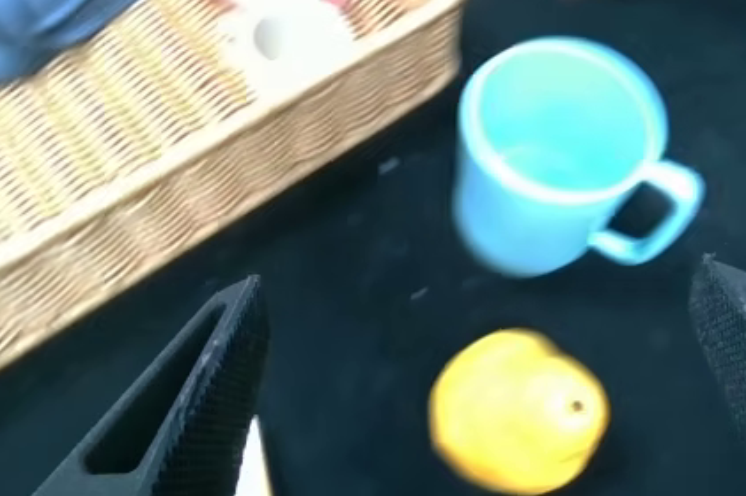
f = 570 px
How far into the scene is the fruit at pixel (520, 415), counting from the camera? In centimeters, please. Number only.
21.8

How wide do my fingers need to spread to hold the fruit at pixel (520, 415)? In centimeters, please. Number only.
7.1

